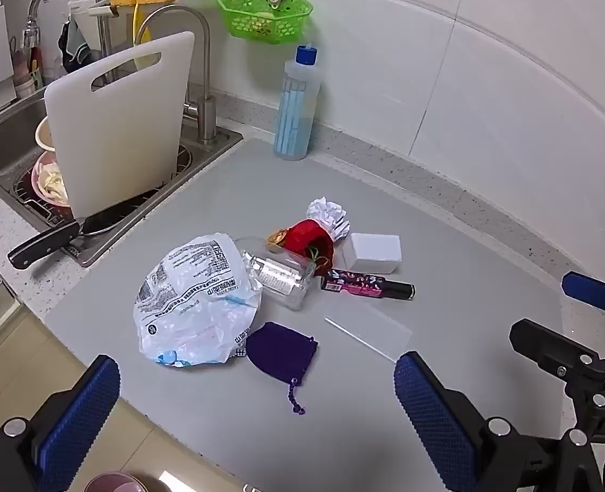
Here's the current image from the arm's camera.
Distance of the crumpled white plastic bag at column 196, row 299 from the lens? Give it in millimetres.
That's 317 mm.
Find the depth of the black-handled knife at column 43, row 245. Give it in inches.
Approximately 13.0 in.
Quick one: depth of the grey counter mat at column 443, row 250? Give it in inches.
Around 20.4 in.
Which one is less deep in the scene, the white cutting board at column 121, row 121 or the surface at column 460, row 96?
The white cutting board at column 121, row 121 is closer.
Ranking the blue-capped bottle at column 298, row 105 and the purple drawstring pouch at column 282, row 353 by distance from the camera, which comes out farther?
The blue-capped bottle sits farther back.
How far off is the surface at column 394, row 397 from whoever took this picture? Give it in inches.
Roughly 13.3 in from the viewpoint.
